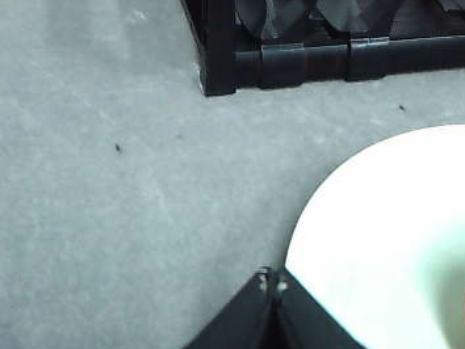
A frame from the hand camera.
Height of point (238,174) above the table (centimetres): 0.0
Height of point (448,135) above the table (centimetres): 2.6
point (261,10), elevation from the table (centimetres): 2.5
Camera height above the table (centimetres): 18.9
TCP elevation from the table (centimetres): 7.7
